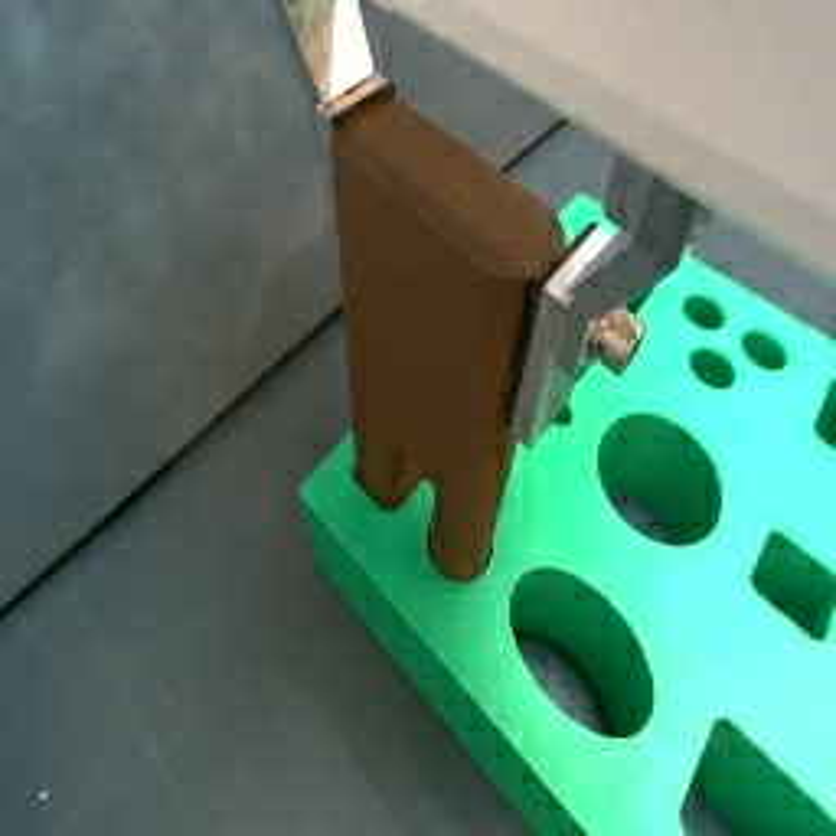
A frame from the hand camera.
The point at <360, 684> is 0.0 centimeters above the work surface.
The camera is 22.9 centimeters above the work surface.
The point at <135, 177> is 8.4 centimeters above the work surface.
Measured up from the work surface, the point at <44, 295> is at 7.0 centimeters.
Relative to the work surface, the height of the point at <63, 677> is 0.0 centimeters.
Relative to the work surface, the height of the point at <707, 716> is 4.7 centimeters.
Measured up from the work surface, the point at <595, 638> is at 2.6 centimeters.
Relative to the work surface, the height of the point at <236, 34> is 10.8 centimeters.
